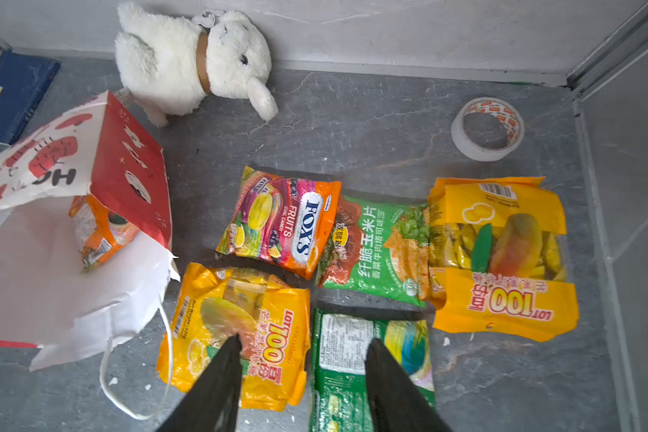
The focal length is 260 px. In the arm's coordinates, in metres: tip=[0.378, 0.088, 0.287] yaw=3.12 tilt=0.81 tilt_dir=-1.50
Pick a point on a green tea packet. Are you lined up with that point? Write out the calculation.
Green tea packet: pixel (353, 361)
Where the gripper would land, going straight down: (321, 312)
Error right in the image ≈ 0.038 m
Error up in the image ≈ -0.050 m
Image right, in the arm's axes = (cos(yaw), sin(yaw)) = (cos(3.12), sin(3.12)) = (-1.000, 0.022)
Image up, in the arm's axes = (-sin(yaw), cos(yaw)) = (-0.022, -1.000)
Move = error right · image right + error up · image up = 0.038 · (-1.000, 0.022) + (-0.050) · (-0.022, -1.000) = (-0.037, 0.051) m
Target = tip + move = (0.378, 0.088) + (-0.037, 0.051) = (0.341, 0.139) m
Length of the move = √((-0.037)² + 0.051²) = 0.063 m
Lined up (within 0.02 m)? 0.063 ≥ 0.02, so no
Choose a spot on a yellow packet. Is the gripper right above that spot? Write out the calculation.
Yellow packet: pixel (501, 257)
Where the gripper would land, going straight down: (321, 312)
Error right in the image ≈ 0.207 m
Error up in the image ≈ 0.055 m
Image right, in the arm's axes = (cos(yaw), sin(yaw)) = (cos(3.12), sin(3.12)) = (-1.000, 0.022)
Image up, in the arm's axes = (-sin(yaw), cos(yaw)) = (-0.022, -1.000)
Move = error right · image right + error up · image up = 0.207 · (-1.000, 0.022) + 0.055 · (-0.022, -1.000) = (-0.208, -0.050) m
Target = tip + move = (0.378, 0.088) + (-0.208, -0.050) = (0.170, 0.038) m
Length of the move = √((-0.208)² + (-0.050)²) = 0.214 m
Lined up (within 0.02 m)? 0.214 ≥ 0.02, so no
